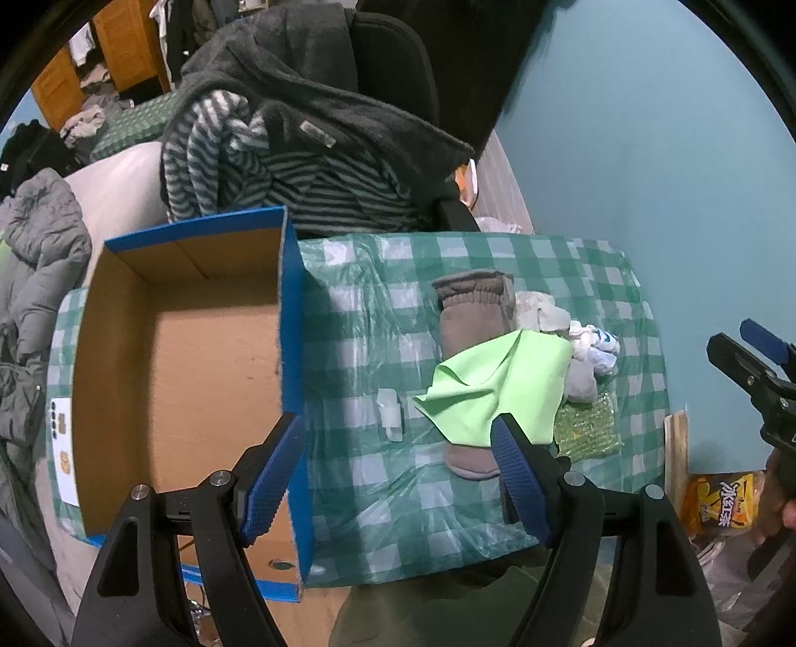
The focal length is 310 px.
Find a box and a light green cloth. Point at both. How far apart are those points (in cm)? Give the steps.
Box: pixel (186, 374), depth ≈ 28.0 cm
Light green cloth: pixel (515, 374), depth ≈ 28.1 cm
Difference in the image plane ≈ 35.0 cm
Depth difference = 28.1 - 28.0 = 0.1 cm
Distance = √(difference in the image plane² + depth difference²) = √(35.0² + 0.1²) = 35.0 cm
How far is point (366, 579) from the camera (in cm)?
24.0
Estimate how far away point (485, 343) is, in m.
0.275
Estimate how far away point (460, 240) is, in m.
0.370
